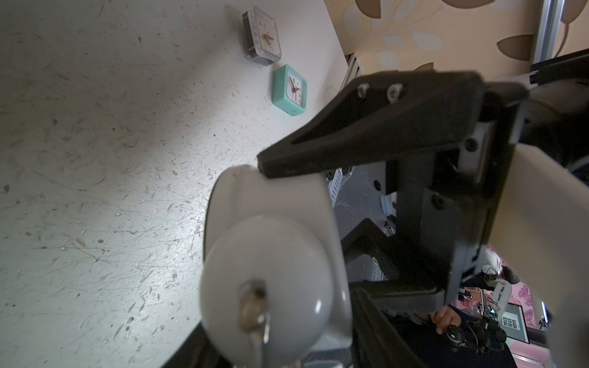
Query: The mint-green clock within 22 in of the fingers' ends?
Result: yes
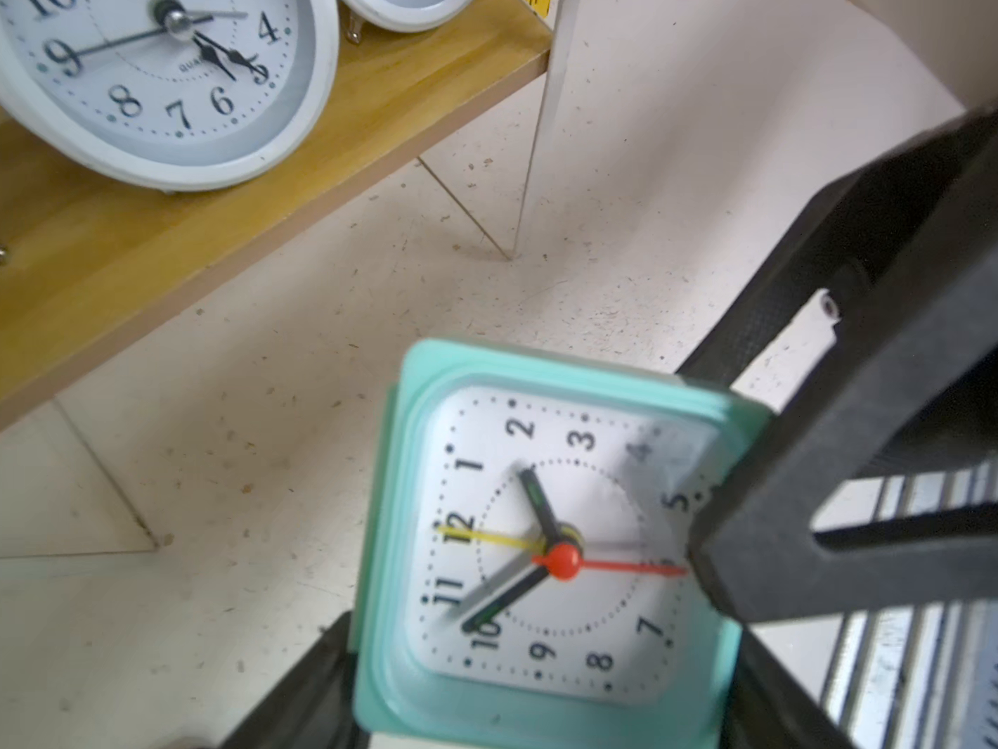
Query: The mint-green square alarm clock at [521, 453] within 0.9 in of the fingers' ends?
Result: no
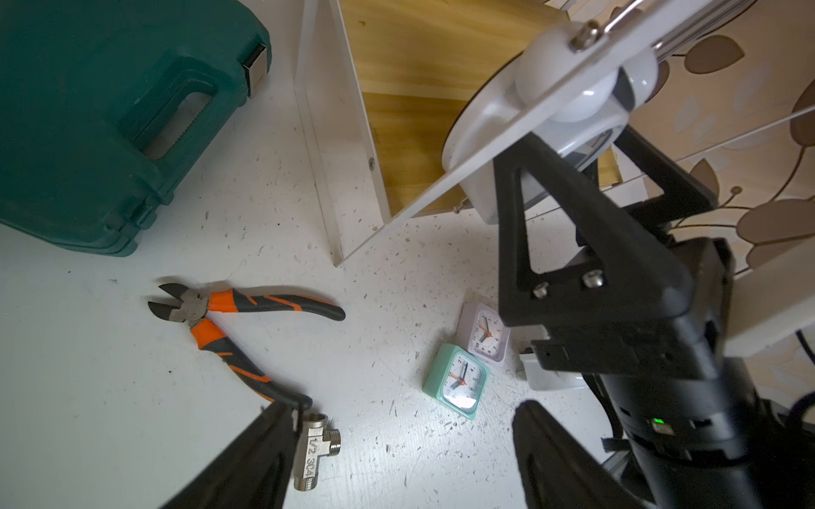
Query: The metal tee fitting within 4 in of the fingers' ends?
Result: no
